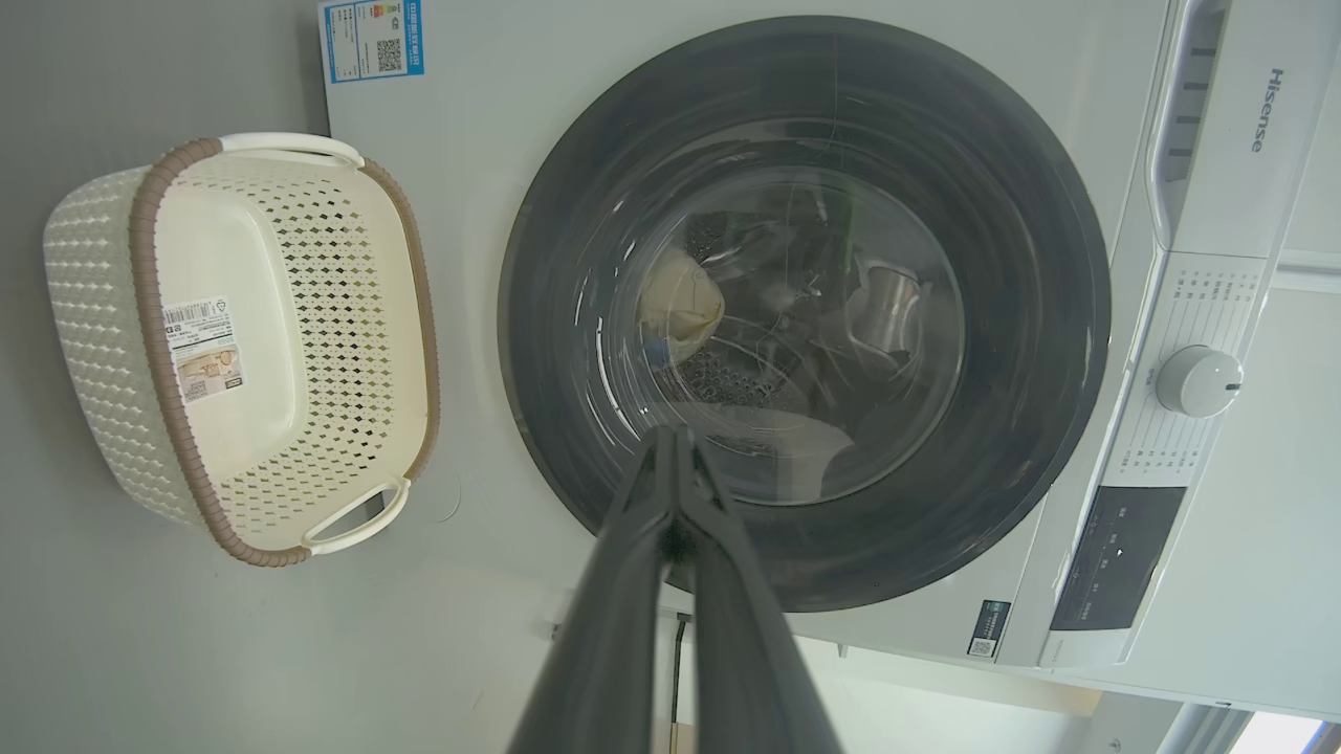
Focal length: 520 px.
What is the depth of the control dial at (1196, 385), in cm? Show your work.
Actual size ≈ 5.1 cm
Endpoints: (1187, 415), (1209, 348)
Size in pixels = √((1209 − 1187)² + (415 − 348)²) = 71 px
Depth = focal length × actual size ÷ size in pixels = 520 × 5.1 ÷ 71 = 37.4 cm
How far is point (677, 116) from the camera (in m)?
0.395
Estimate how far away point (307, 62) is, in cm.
48.6
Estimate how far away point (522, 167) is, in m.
0.452
